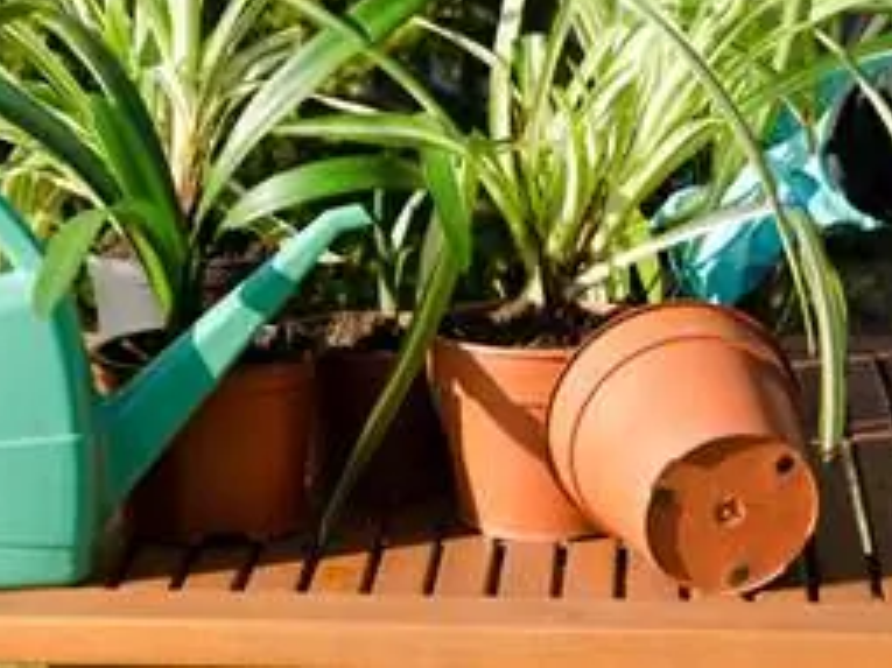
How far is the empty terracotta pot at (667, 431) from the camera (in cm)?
180.8
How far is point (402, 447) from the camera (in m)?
2.025
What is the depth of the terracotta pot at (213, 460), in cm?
192.8
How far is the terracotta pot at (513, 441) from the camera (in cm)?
192.7
